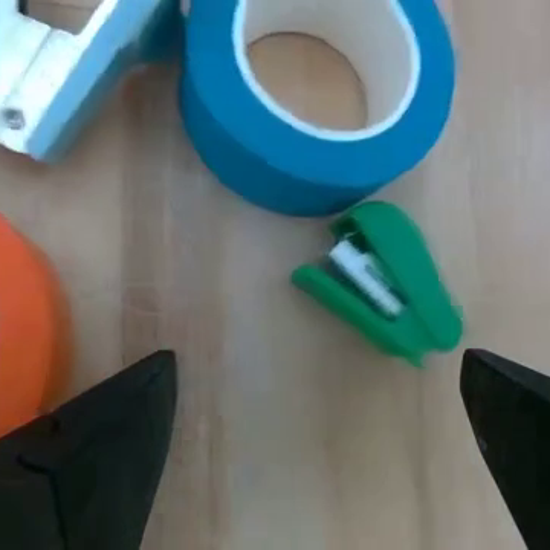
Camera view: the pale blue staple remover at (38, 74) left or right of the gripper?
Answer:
left
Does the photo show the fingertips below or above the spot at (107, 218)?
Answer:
below
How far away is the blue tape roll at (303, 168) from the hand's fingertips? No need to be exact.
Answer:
4 centimetres
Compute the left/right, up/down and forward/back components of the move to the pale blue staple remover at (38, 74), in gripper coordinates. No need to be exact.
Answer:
6 centimetres to the left, then 6 centimetres up, then 1 centimetre forward
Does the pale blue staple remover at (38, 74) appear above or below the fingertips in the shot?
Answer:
above
